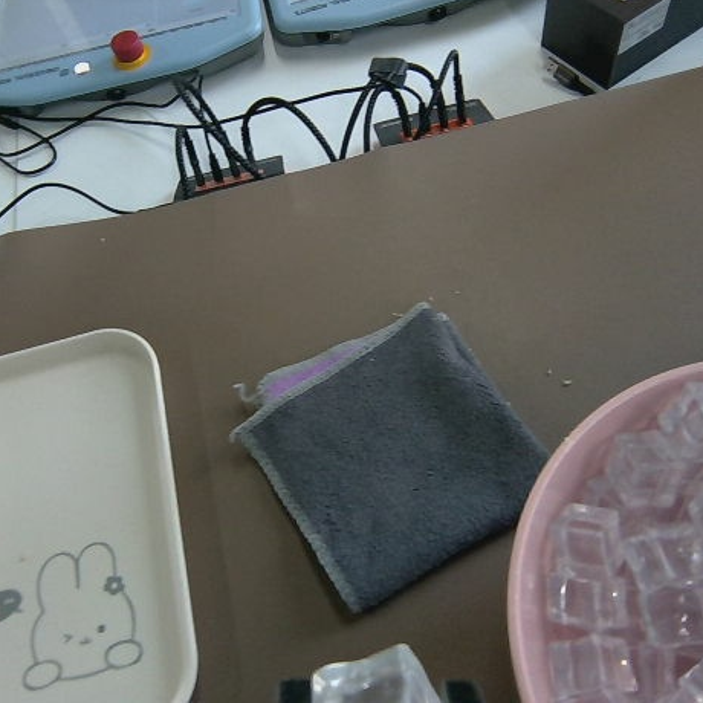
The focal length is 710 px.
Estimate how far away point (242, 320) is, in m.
0.422
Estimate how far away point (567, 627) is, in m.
0.279
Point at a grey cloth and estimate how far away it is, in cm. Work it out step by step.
Pixel: (395, 451)
Endpoints: (293, 516), (491, 383)
Size in the image = sqrt((491 - 293)^2 + (516 - 383)^2) = 239 px
Real size ≈ 12.0 cm
Depth = focal length * real size / size in the image = 710 * 12.0 / 239 = 35.6 cm
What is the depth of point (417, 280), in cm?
41.8
